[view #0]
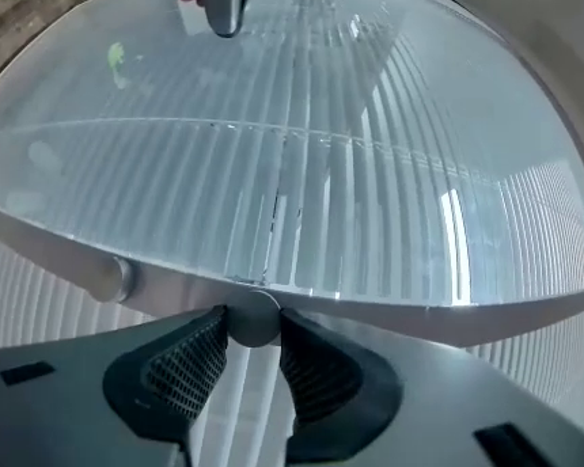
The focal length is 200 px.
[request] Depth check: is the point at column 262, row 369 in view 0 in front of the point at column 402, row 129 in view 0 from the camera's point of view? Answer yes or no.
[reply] yes
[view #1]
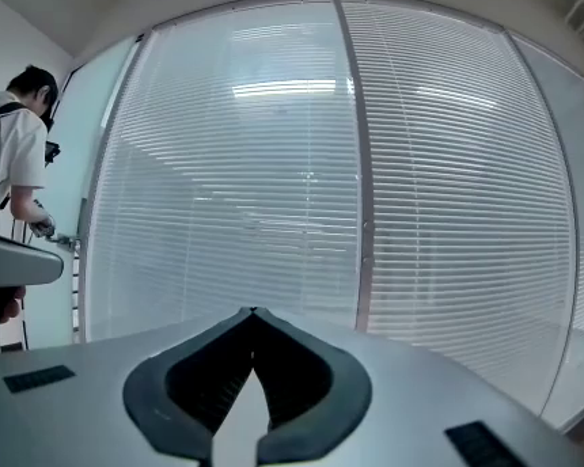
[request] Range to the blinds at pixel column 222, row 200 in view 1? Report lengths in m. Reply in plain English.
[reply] About 0.598 metres from the camera.
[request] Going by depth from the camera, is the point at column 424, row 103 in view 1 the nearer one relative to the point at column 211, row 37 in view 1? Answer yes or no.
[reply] yes
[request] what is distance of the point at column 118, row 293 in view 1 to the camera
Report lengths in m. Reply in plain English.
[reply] It's about 0.596 metres away.
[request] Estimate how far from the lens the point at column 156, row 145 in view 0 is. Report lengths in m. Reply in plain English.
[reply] 0.153 metres or so.
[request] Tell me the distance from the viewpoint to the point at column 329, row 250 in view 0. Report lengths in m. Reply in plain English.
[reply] Its depth is about 0.149 metres.
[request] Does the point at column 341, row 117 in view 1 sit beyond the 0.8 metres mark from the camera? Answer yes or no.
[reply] no
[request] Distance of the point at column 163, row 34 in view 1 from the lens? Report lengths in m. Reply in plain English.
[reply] The depth is 0.719 metres.
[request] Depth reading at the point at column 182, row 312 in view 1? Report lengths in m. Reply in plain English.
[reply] 0.573 metres or so.
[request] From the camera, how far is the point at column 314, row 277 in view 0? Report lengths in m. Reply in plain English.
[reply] 0.140 metres from the camera.
